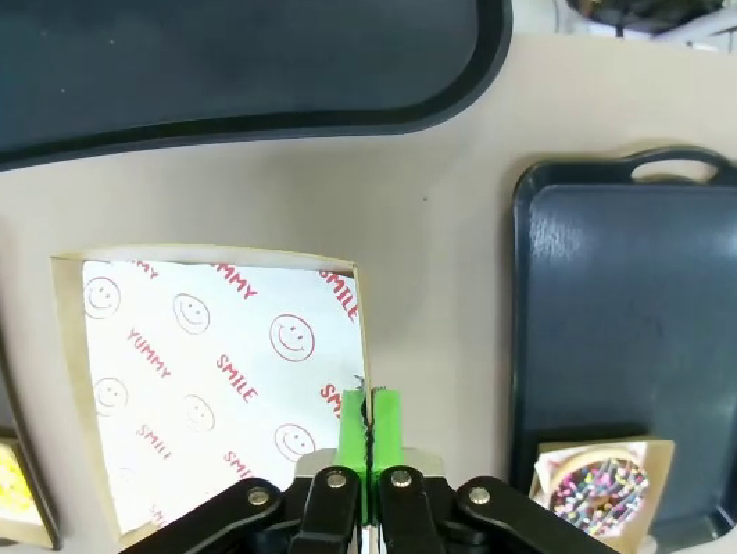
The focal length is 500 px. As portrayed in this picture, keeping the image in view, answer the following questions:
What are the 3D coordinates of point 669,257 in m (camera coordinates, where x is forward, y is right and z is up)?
(0.369, 0.251, 0.017)

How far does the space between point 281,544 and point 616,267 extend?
1.178 feet

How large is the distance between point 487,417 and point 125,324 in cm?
32.4

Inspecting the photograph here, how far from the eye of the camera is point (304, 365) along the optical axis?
6.38 inches

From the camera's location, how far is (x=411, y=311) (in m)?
0.395

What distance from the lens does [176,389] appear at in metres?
0.173

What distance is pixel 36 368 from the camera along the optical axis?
427 millimetres

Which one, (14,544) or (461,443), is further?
(14,544)

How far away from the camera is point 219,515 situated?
0.298 ft

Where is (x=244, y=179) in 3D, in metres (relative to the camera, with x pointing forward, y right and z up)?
(0.378, -0.095, 0.075)

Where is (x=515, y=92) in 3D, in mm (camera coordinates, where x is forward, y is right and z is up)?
(354, 112, 140)

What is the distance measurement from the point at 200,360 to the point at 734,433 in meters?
0.512

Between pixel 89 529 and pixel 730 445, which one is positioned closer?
pixel 730 445

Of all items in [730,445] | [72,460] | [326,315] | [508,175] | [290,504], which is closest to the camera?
[290,504]

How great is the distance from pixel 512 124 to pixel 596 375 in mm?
217

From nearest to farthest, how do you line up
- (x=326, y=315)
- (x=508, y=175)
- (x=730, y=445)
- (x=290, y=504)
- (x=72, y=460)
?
1. (x=290, y=504)
2. (x=326, y=315)
3. (x=508, y=175)
4. (x=730, y=445)
5. (x=72, y=460)

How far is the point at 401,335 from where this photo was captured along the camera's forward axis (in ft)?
1.311

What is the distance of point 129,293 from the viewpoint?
17.2 centimetres

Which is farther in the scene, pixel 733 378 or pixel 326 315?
pixel 733 378

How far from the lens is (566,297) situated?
0.380m

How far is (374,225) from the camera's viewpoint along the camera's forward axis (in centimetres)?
38.2

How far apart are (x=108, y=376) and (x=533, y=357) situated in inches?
12.56

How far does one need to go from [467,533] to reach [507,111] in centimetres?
32.9
